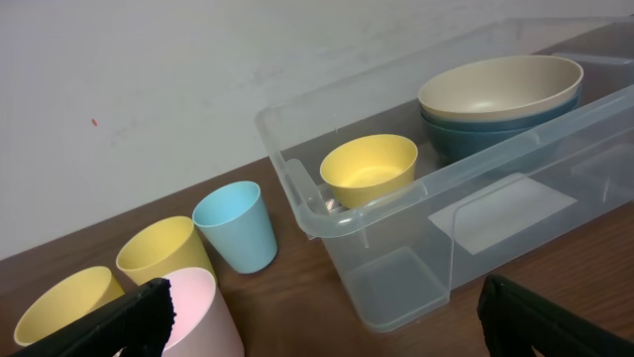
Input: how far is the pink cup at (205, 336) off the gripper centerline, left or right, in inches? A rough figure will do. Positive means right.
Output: -3
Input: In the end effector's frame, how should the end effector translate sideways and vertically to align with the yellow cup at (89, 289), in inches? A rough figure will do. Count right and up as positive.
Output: (-9, -6)
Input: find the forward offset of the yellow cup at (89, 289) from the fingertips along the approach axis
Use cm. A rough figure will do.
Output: 16
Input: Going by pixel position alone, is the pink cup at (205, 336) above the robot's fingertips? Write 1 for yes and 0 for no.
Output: 0
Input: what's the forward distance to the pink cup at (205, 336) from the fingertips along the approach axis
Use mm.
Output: 78
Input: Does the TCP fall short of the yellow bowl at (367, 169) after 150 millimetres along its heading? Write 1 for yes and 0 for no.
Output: 1
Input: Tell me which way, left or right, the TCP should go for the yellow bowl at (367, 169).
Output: right
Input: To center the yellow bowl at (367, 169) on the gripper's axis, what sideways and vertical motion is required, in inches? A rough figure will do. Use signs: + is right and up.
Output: (3, -4)
